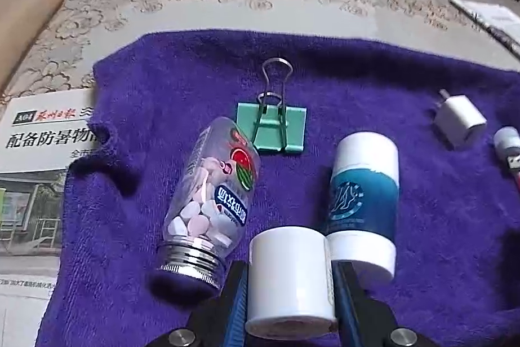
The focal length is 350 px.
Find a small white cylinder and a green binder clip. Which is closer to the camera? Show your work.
Small white cylinder: at (291, 281), depth ≈ 10.0 cm
Green binder clip: at (275, 129), depth ≈ 20.1 cm
Comparison: 10.0 < 20.1
Closer to the camera: small white cylinder
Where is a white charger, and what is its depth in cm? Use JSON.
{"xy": [460, 121], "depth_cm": 21.7}
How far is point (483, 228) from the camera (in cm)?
19.5
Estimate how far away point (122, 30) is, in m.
0.275
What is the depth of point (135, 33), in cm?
27.3
